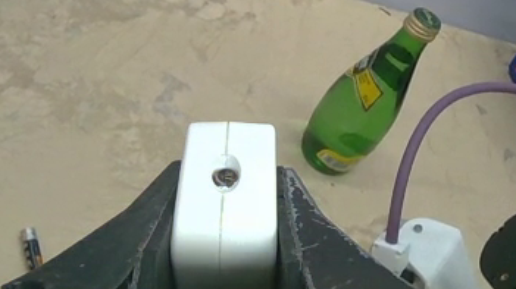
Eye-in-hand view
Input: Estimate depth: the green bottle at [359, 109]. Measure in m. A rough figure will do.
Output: Maybe 0.50 meters.
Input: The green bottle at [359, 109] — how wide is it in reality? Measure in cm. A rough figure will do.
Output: I'd estimate 6 centimeters.
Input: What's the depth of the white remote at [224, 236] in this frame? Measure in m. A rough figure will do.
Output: The depth is 0.10 meters.
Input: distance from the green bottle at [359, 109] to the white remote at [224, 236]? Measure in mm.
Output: The distance is about 412 millimeters.
